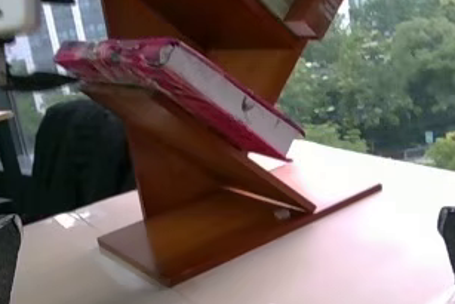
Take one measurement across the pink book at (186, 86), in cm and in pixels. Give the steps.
True size ≈ 22.0 cm
Edge pixels: (78, 41), (304, 135)
Apparent size = √((304 - 78)² + (135 - 41)²) = 245 px
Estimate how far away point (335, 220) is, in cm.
58.6
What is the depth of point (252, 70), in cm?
59.6
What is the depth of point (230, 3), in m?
0.55
